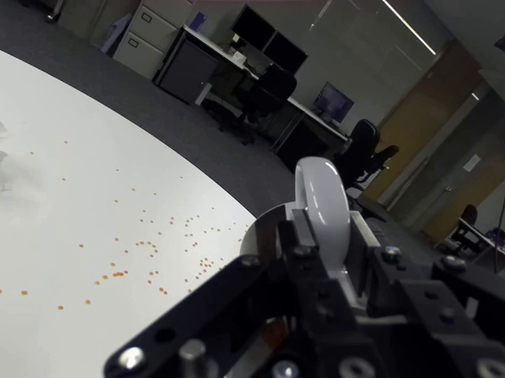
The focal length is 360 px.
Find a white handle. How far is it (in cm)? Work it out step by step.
Location: (324, 206)
Opposite edges: (308, 157), (339, 265)
Span in pixels = sqrt((339 - 308)^2 + (265 - 157)^2) = 112 px
Physical span: about 5.3 cm
Distance = focal length * physical span / span in pixels = 360 * 5.3 / 112 = 17.0 cm
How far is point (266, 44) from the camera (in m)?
4.47
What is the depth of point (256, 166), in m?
3.88
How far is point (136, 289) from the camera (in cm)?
38.0
